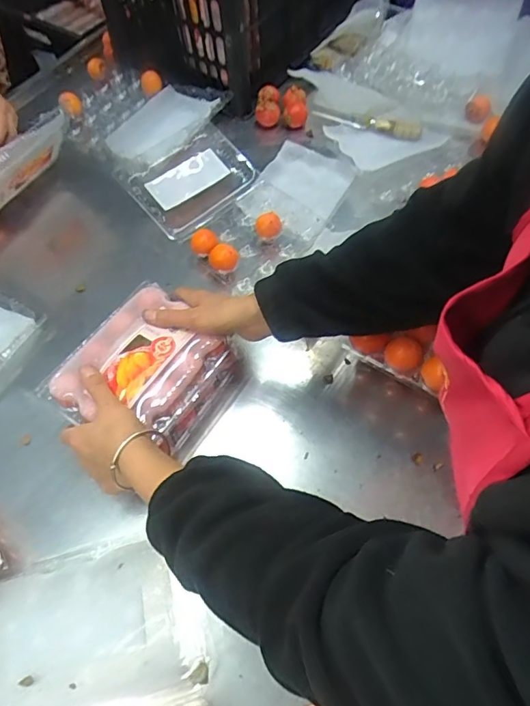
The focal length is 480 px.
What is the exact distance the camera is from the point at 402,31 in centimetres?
95.4

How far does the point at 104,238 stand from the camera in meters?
0.805

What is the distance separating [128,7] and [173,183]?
575 millimetres

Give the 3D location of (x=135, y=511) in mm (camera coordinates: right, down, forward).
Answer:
(-148, 181, 545)

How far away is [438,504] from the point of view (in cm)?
54.8

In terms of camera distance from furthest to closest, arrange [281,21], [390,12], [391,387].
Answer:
1. [390,12]
2. [281,21]
3. [391,387]

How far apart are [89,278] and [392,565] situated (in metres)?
0.655

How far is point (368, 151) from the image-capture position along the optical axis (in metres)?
0.838

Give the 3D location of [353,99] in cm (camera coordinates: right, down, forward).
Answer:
(17.1, -49.0, 91.7)

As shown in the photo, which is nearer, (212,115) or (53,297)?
(53,297)

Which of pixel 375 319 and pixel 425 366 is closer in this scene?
pixel 375 319

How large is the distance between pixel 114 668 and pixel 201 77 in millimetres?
1002

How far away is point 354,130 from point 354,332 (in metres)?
0.550

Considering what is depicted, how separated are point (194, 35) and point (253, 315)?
2.274ft

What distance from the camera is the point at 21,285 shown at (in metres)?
0.711

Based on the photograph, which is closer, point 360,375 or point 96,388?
point 96,388

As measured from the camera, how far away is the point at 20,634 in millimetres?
490

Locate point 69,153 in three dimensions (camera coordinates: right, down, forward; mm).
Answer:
(-367, -375, 892)

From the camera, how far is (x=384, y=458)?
1.912 feet

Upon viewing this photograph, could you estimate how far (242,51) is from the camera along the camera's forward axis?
2.896 feet

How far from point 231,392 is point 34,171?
1.627ft

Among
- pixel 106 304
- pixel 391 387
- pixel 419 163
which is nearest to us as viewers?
pixel 391 387

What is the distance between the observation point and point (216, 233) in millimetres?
764
